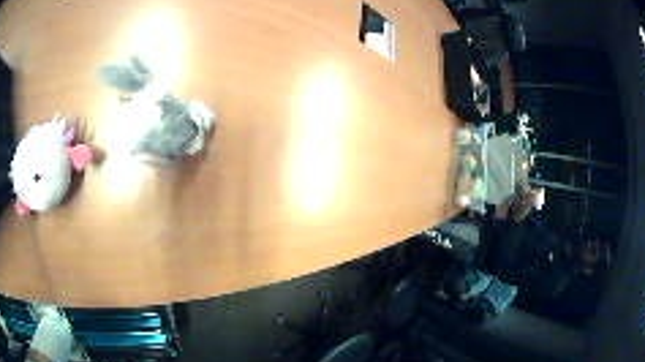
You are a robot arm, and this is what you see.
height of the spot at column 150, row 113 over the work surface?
approx. 0.056 meters
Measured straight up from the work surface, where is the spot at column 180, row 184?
approx. 0.000 meters
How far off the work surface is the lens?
approx. 0.370 meters
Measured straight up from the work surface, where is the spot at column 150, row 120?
approx. 0.063 meters
